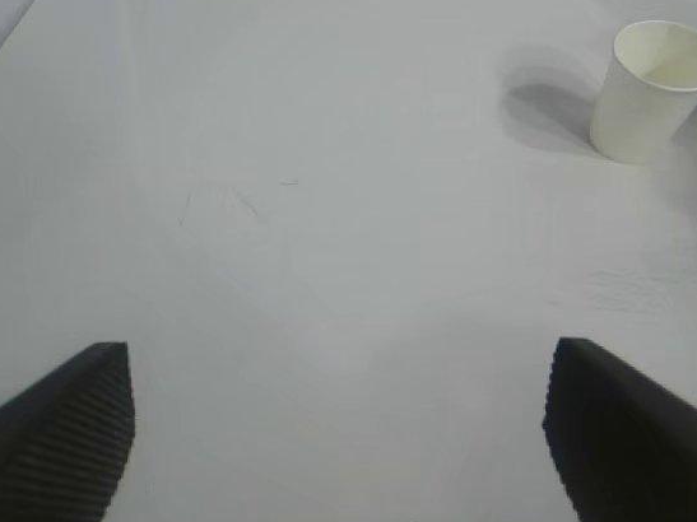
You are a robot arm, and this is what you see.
**Report the depth value at the point at (x=449, y=35). I need it in metres. Digits only.**
0.598

**Which lies at a shorter distance from the camera: the point at (x=623, y=257) or the point at (x=302, y=82)?**
point at (x=623, y=257)

**Give me the range from the camera to the point at (x=463, y=98). I need it in metres. Digits only.**
0.547

**How much farther off is the point at (x=663, y=138) than the point at (x=223, y=362) (metres)? Digits only.**
0.077

**Please report the distance between the lens and the point at (x=329, y=177). I need it in metres. Digits only.**
0.493

